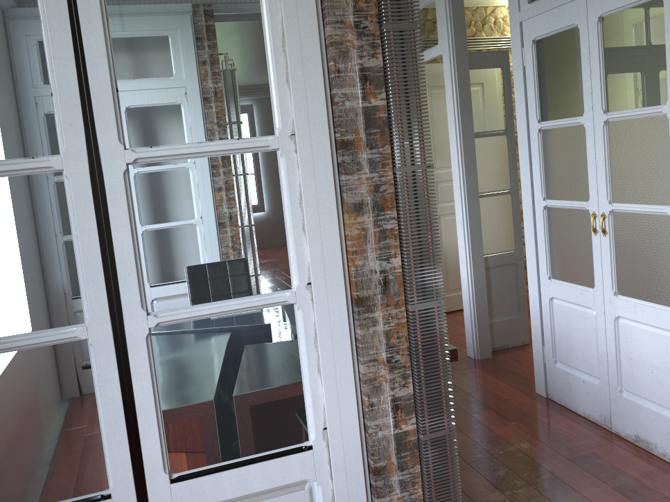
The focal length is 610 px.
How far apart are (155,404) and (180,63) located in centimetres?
90

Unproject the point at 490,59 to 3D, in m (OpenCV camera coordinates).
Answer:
(1.11, -1.36, 4.32)

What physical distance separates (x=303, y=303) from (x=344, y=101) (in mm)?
574

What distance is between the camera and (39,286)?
1.53 meters

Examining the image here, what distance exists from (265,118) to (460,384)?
286 centimetres

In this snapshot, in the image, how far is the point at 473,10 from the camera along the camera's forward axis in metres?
5.53

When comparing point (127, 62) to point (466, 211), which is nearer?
point (127, 62)

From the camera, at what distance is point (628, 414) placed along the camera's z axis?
3066 mm

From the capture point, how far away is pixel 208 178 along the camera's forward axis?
1625 millimetres

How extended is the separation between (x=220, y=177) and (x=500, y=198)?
10.6 feet

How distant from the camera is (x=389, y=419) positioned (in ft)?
5.99

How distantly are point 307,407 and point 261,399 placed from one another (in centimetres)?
14

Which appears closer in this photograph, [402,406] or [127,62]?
[127,62]

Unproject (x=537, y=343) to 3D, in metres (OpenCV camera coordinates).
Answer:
(1.20, 0.55, 3.69)

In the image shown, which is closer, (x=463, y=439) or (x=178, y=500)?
(x=178, y=500)

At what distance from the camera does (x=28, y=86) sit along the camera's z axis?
147cm

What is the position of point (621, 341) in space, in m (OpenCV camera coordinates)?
(1.40, 0.44, 3.05)

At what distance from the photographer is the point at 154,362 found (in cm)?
164

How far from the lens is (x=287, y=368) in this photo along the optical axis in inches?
69.0

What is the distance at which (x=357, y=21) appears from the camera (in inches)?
65.4

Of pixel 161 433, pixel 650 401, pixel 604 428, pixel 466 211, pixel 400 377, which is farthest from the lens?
pixel 466 211

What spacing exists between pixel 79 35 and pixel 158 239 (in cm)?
54

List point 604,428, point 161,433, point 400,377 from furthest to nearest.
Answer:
point 604,428 > point 400,377 > point 161,433
